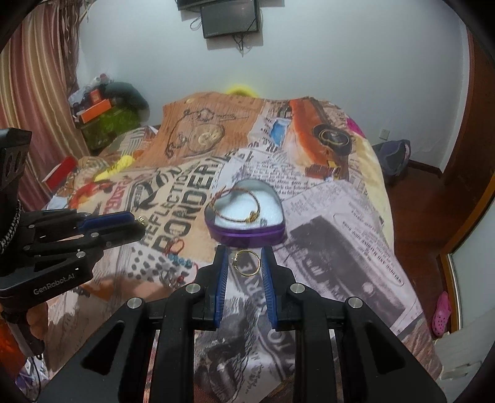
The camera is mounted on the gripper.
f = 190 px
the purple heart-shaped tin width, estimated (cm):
9.5
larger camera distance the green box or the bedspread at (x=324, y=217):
green box
